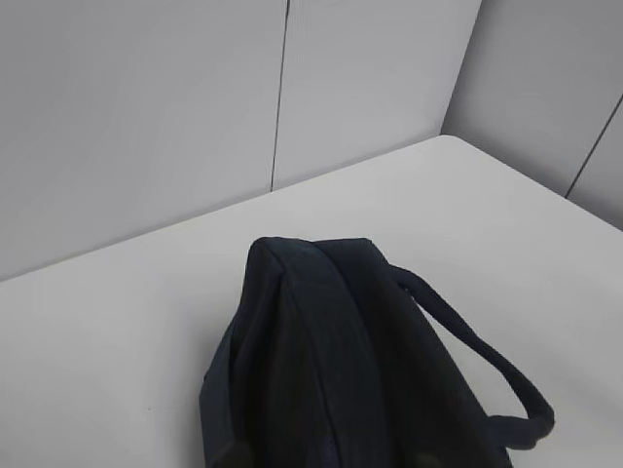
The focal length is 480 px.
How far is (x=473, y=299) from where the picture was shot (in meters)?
0.515

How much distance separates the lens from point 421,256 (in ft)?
1.819

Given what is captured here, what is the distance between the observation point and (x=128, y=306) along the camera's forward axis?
1.517ft

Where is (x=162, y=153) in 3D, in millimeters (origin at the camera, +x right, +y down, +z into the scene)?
(-157, -68, 504)

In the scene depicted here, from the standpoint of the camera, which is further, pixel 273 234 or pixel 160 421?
pixel 273 234

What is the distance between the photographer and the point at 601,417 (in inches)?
16.87

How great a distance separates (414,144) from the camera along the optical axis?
29.60 inches

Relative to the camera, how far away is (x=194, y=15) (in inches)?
17.41

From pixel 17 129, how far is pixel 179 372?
246 millimetres

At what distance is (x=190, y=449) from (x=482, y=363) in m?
0.270

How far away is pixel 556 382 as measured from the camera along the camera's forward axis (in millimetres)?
450

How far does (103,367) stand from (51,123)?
21.5 centimetres

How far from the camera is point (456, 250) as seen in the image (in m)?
0.570

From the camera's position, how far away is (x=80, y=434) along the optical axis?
14.75 inches

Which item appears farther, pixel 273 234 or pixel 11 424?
pixel 273 234

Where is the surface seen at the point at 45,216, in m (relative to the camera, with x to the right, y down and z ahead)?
(-0.253, -0.001, 0.459)

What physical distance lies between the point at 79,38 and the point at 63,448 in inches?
12.66

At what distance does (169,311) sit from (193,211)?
0.146m

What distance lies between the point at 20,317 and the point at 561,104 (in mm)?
704

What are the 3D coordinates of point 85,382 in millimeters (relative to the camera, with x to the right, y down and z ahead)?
(-190, 138, 405)
